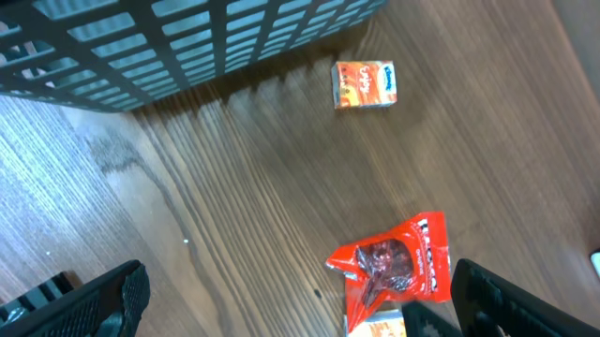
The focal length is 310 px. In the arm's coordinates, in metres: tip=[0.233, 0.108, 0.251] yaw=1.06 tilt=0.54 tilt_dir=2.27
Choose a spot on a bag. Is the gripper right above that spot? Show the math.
Bag: at (394, 267)
Spot straight below the gripper: (251, 208)
Error right in the image ≈ 0.157 m
Error up in the image ≈ -0.063 m
Image right, in the arm's axes = (cos(yaw), sin(yaw)) = (cos(1.06), sin(1.06)) = (0.489, 0.872)
Image up, in the arm's axes = (-sin(yaw), cos(yaw)) = (-0.872, 0.489)
Move = error right × image right + error up × image up = 0.157 × (0.489, 0.872) + (-0.063) × (-0.872, 0.489) = (0.132, 0.106) m
Goal = tip + move = (0.233, 0.108) + (0.132, 0.106) = (0.365, 0.214) m
Distance to move = √(0.132² + 0.106²) = 0.169 m
Lined up (within 0.02 m)? 0.169 ≥ 0.02, so no
